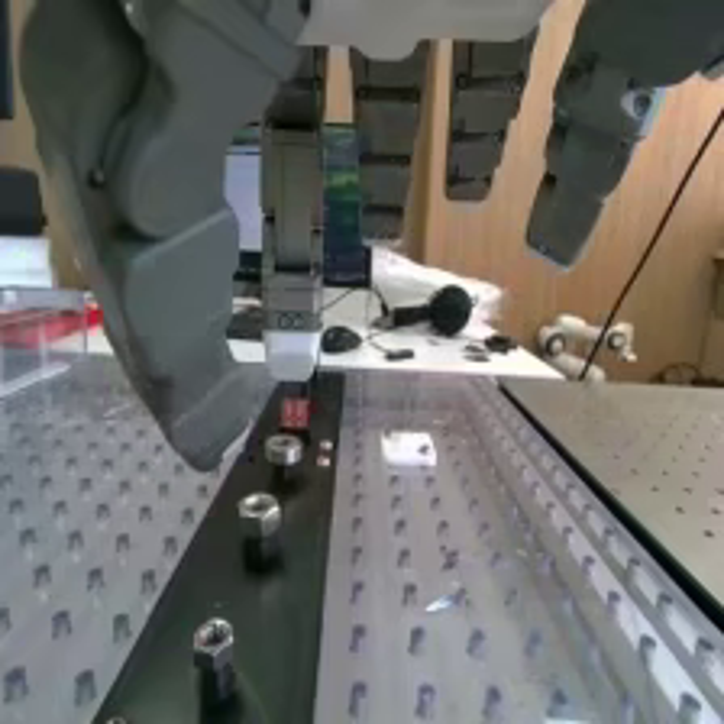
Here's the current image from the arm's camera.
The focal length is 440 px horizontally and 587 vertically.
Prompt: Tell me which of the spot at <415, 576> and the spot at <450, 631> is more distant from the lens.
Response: spot at <415, 576>

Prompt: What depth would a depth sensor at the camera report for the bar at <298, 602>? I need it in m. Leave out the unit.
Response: 0.19

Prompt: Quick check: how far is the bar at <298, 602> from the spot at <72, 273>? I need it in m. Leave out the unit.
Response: 3.13

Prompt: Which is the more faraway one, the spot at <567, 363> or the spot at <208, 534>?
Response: spot at <567, 363>

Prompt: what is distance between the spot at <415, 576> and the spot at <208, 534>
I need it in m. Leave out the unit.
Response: 0.11

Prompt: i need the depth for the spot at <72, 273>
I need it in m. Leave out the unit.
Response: 2.71

